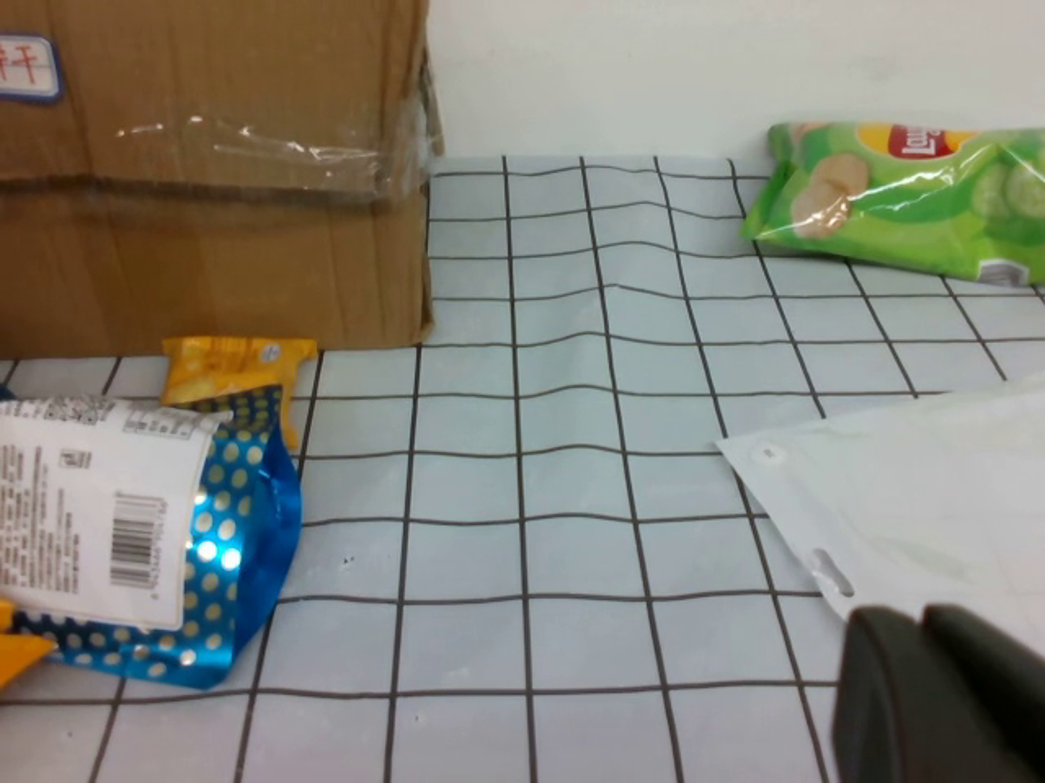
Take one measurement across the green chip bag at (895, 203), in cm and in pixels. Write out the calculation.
True span ~ 7.8 cm
Edge pixels: (894, 266), (898, 125)
Span in pixels = sqrt((898 - 894)**2 + (266 - 125)**2) = 141 px
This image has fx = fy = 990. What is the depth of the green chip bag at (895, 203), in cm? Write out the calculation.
Depth = focal length * true span / span in pixels = 990 * 7.8 / 141 = 54.8 cm
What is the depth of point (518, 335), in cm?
51.4
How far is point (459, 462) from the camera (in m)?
0.444
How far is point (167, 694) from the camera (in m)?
0.352
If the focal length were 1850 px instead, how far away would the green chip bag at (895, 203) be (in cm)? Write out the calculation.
Depth = focal length * true span / span in pixels = 1850 * 7.8 / 141 = 102.3 cm
